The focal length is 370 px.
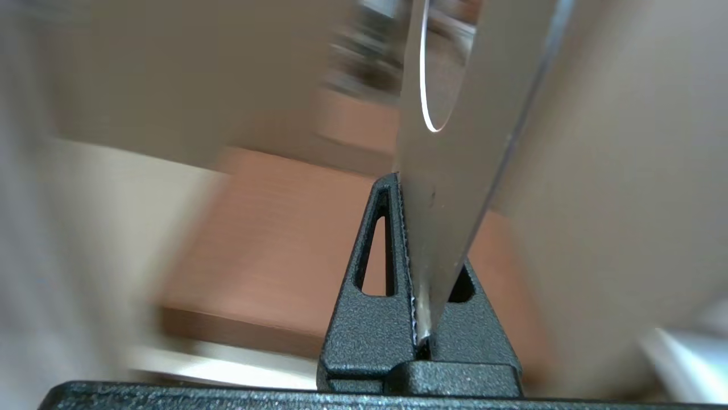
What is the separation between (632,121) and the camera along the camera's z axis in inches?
22.96

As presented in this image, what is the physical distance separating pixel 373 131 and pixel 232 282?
492mm

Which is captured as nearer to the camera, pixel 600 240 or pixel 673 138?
pixel 673 138

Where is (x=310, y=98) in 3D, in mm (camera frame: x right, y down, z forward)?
(-116, -235, 789)

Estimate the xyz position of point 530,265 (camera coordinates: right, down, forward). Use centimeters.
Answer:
(35.0, 11.9, 77.2)

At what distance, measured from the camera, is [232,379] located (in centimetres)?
58.9

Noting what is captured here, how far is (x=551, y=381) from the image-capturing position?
2.113ft

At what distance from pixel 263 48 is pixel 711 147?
73.0 cm

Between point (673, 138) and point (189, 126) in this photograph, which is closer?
point (673, 138)

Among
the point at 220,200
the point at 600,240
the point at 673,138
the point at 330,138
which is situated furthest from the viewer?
the point at 330,138

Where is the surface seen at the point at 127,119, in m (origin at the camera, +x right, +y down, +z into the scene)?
(-0.540, -0.203, 0.832)

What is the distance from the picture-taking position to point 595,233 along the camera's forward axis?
0.615 m

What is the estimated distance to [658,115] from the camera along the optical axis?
53.9 centimetres

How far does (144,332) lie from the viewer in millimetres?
590

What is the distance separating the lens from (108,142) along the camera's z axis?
0.870 m

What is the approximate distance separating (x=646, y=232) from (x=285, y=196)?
0.628 metres

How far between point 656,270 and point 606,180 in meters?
0.177

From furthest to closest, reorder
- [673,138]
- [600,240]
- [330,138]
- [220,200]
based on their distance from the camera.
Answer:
[330,138] > [220,200] > [600,240] > [673,138]

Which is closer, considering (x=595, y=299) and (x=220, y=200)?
(x=595, y=299)

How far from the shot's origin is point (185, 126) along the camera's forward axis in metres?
0.842

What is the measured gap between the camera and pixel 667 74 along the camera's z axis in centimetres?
53.8

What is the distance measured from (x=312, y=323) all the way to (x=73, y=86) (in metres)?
0.726

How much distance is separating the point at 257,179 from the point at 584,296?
65.8 centimetres
